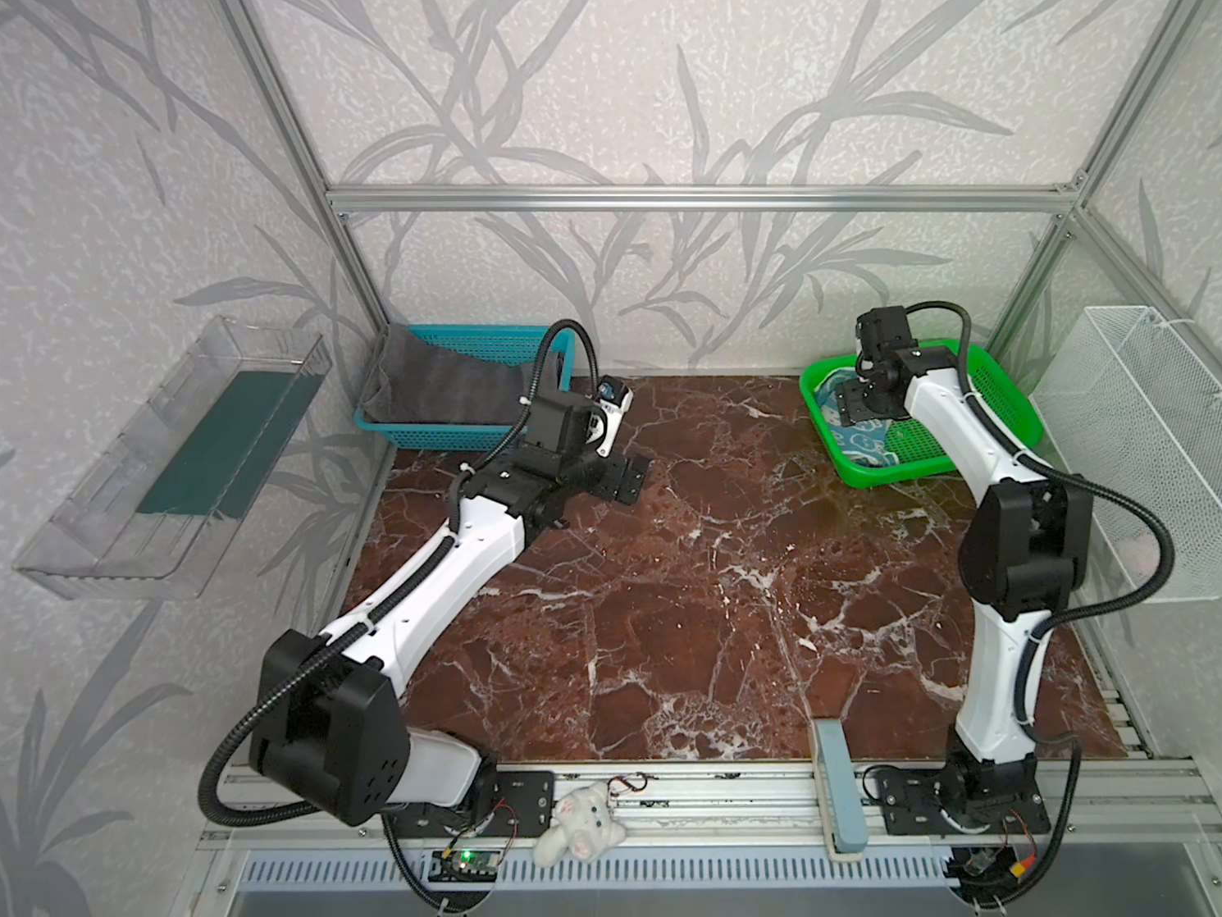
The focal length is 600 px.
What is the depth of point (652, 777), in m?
0.784
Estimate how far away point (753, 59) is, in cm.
83.7
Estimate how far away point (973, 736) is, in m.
0.653
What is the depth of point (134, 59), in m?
0.644
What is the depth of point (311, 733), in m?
0.439
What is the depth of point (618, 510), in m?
1.026
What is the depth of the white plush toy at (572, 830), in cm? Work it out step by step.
Opposite edges: (533, 849), (610, 810)
Physical size ≈ 9.8 cm
Size in the image = sqrt((610 - 533)^2 + (849 - 810)^2) = 86 px
Depth = focal length * physical size / size in the image = 600 * 9.8 / 86 = 68.4 cm
